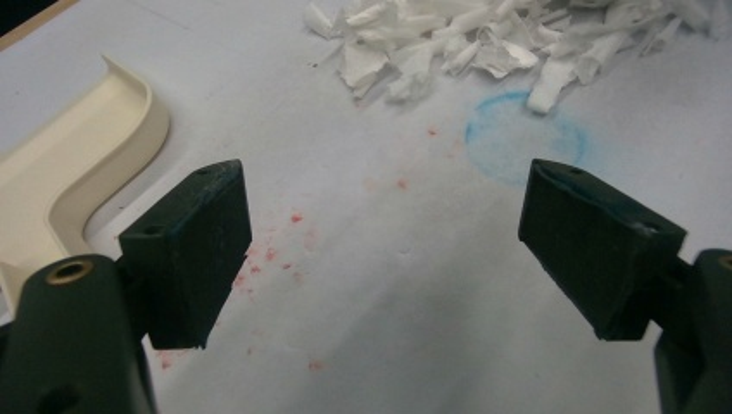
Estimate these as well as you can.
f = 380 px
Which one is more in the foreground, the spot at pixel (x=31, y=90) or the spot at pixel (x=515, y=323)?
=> The spot at pixel (x=515, y=323).
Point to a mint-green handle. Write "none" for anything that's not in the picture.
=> none
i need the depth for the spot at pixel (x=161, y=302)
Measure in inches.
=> 2.9 in.
